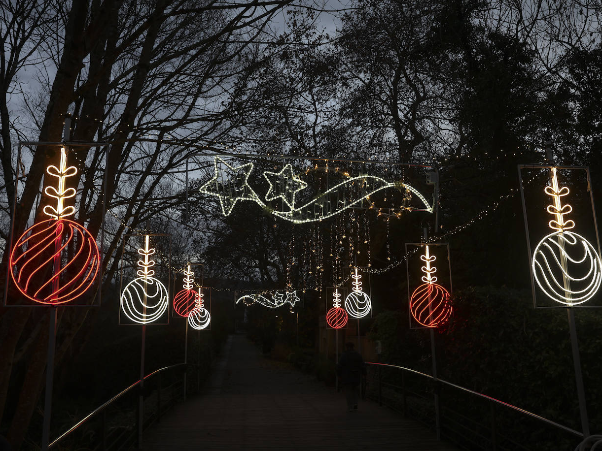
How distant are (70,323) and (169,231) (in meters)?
11.8

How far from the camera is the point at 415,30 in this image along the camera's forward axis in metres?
13.8

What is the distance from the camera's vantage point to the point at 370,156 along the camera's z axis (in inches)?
621

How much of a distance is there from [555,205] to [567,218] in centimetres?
619

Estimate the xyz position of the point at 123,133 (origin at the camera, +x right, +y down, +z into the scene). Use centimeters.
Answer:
(-260, -135, 783)

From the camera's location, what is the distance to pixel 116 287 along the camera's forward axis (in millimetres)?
28157

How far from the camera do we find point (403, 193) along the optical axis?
14.1 m

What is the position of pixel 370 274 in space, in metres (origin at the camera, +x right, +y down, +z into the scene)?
(2.58, 1.82, 19.66)

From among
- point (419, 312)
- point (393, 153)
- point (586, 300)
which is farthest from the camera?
point (393, 153)

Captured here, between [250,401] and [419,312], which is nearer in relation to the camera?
[419,312]

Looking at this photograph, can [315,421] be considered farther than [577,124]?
No

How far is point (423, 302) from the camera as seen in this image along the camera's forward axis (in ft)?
28.2

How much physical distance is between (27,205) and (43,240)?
2543 millimetres

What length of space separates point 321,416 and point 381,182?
557cm

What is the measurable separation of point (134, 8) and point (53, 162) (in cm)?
305

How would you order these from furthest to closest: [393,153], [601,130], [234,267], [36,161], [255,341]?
[255,341]
[234,267]
[393,153]
[601,130]
[36,161]

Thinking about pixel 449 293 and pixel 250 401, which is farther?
pixel 250 401

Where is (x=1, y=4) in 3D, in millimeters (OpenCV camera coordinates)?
(-4193, -3101, 7496)

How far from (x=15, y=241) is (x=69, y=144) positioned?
102 cm

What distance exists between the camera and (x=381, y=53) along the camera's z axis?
14.5 metres

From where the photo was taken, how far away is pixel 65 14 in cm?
736

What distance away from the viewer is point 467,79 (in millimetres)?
12566

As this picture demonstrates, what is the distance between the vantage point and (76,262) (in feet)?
15.3
